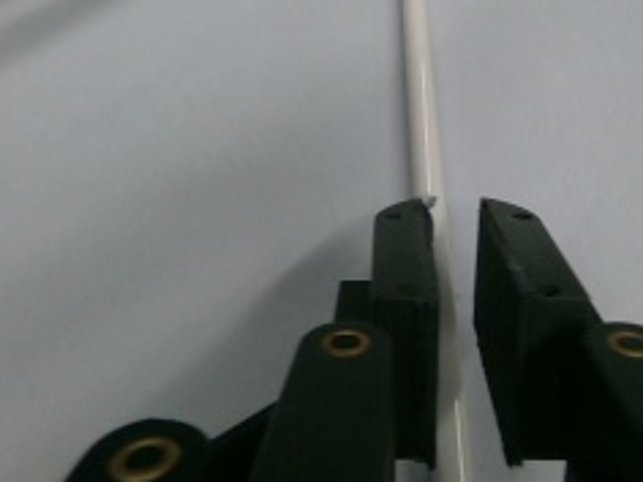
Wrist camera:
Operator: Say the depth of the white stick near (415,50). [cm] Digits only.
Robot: 13.6
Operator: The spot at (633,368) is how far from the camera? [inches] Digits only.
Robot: 2.3
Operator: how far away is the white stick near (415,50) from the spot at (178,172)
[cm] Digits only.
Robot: 6.1
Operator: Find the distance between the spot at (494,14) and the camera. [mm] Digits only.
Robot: 144
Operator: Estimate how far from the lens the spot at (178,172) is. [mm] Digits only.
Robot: 132
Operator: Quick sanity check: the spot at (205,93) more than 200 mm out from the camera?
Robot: no
